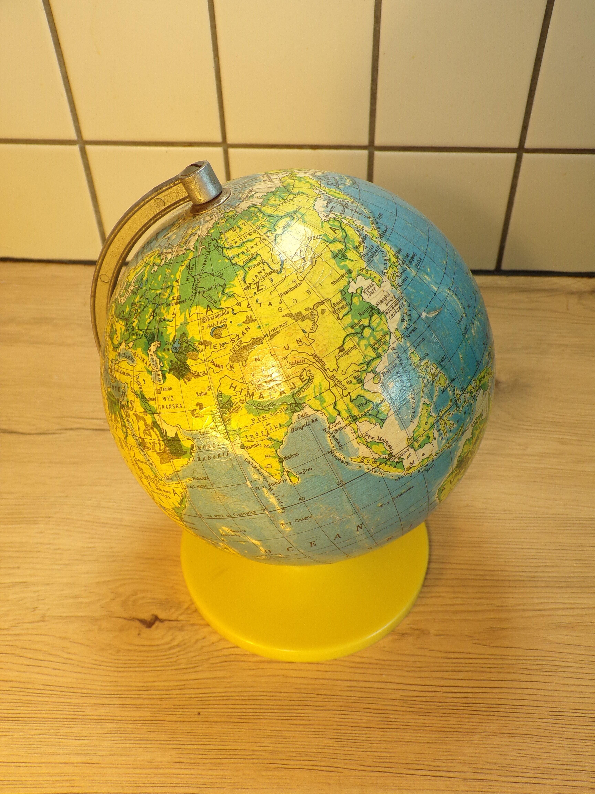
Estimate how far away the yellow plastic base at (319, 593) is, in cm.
38.2
